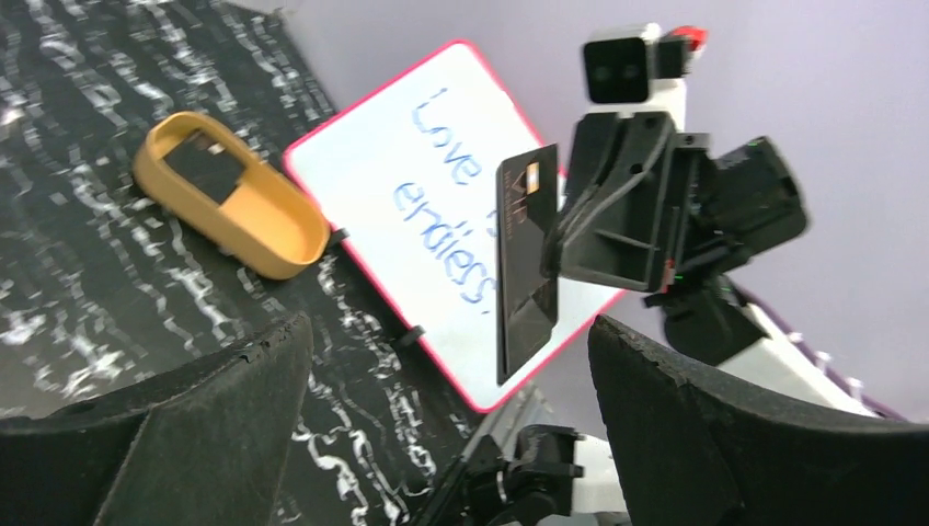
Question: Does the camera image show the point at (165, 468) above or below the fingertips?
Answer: below

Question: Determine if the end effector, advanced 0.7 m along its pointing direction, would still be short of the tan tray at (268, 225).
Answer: no

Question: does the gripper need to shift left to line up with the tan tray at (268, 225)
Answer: yes

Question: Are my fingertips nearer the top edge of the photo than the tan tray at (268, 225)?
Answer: no

